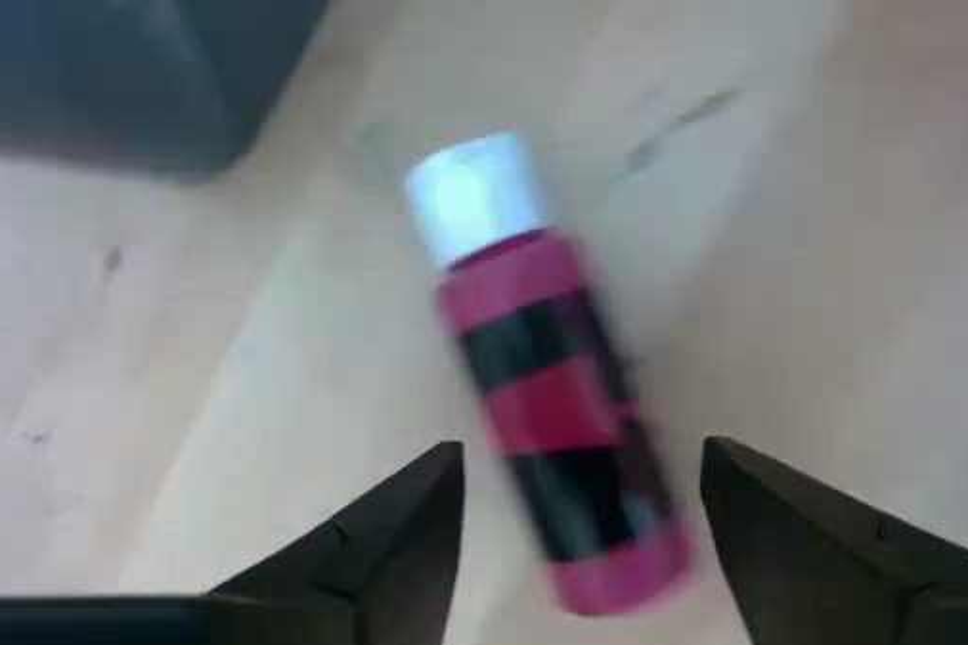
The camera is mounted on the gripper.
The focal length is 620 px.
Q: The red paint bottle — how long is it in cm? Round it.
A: 11 centimeters
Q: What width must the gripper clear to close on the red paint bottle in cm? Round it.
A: 3 centimeters
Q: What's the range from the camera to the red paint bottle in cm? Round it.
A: 13 centimeters
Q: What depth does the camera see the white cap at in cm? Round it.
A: 13 centimeters
